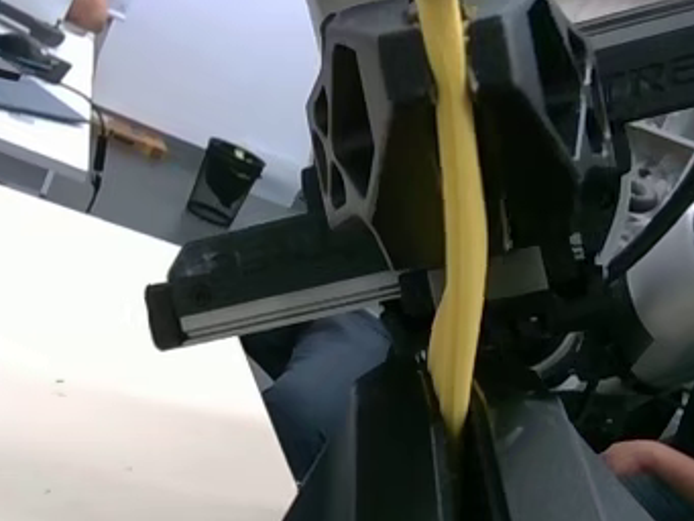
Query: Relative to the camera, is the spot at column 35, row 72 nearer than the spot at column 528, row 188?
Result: no
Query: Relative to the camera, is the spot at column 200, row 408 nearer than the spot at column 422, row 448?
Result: no
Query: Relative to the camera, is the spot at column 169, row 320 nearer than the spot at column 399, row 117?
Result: no
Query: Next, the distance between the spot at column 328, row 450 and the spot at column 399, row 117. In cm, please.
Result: approximately 3.1 centimetres
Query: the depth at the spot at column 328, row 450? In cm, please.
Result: approximately 7.3 centimetres
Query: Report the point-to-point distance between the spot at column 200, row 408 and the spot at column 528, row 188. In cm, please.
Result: approximately 39.7 centimetres
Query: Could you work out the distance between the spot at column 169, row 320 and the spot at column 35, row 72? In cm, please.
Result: approximately 105.2 centimetres
